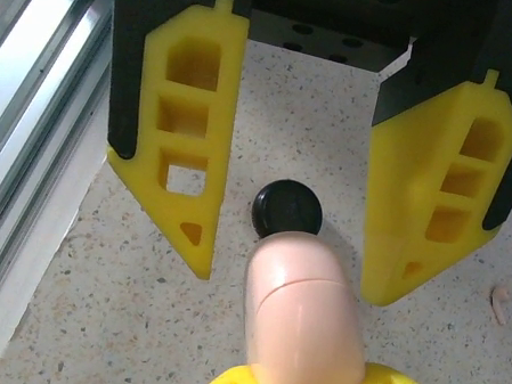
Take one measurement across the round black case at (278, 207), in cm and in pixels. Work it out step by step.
Actual size ≈ 4.8 cm
Opposite edges: (250, 210), (320, 205)
Size in pixels = √((320 - 250)² + (210 - 205)²) = 70 px
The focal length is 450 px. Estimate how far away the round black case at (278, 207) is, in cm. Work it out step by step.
Distance from the camera = focal length × actual size / size in pixels = 450 × 4.8 / 70 = 30.9 cm
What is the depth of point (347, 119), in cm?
35.5
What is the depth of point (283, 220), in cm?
30.0
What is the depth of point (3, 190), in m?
0.260
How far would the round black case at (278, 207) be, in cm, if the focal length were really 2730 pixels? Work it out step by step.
Distance from the camera = focal length × actual size / size in pixels = 2730 × 4.8 / 70 = 187.2 cm
